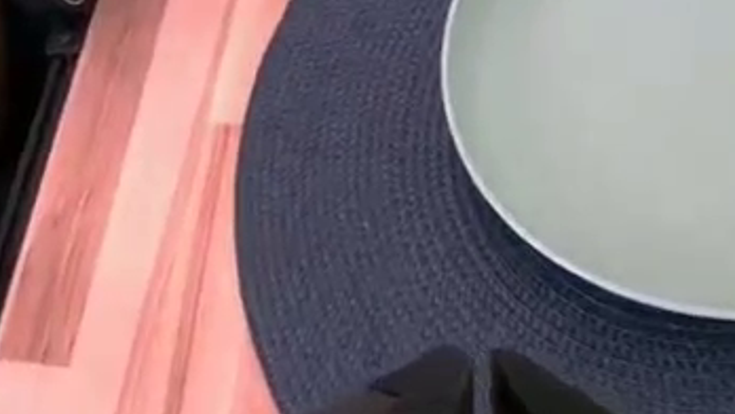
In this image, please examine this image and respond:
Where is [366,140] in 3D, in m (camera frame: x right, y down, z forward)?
(0.000, -0.027, 0.290)

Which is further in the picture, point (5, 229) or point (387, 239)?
point (5, 229)

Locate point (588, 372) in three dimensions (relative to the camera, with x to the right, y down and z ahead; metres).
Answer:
(0.073, 0.055, 0.219)

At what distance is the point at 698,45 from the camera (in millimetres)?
241

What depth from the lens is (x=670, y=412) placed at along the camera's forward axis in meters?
0.204

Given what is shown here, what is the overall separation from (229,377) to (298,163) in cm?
9.3

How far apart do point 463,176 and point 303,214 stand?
0.228 feet

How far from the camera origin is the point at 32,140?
37.6cm

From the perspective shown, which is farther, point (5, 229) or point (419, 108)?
point (5, 229)

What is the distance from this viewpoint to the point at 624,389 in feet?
0.697

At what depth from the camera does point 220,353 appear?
28.1 cm

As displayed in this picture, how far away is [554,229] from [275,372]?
4.76 inches

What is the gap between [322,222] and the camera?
28.3 cm

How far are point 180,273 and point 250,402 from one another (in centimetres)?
7.0

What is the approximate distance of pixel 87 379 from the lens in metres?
0.304

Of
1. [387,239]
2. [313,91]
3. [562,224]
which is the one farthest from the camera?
[313,91]

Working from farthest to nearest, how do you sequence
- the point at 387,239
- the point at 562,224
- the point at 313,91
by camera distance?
the point at 313,91, the point at 387,239, the point at 562,224

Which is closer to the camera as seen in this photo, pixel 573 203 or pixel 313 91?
pixel 573 203

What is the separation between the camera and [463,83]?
0.819 feet

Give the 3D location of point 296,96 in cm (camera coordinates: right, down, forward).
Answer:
(-3.1, -4.9, 31.4)

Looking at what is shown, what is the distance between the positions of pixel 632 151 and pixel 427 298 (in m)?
0.090

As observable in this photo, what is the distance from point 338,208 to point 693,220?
0.444 feet

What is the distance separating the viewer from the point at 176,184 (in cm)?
32.4
